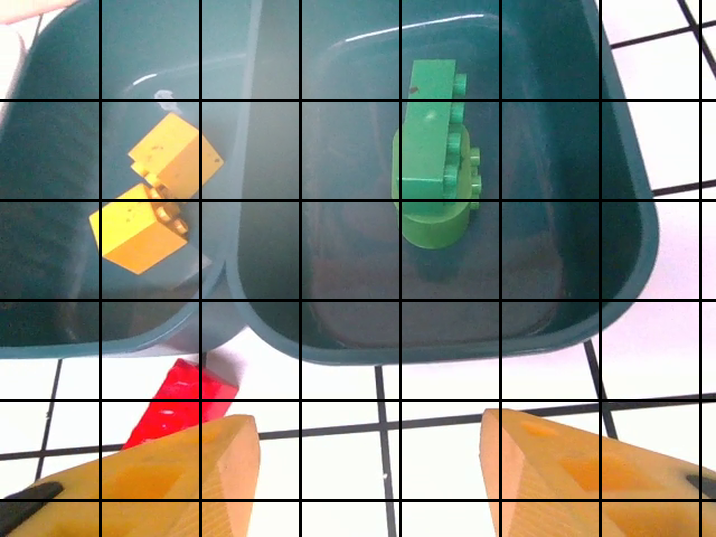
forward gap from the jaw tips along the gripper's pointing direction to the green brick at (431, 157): 0.116 m.
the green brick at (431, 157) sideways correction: Right 0.028 m.
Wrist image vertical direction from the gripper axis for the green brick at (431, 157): Up.
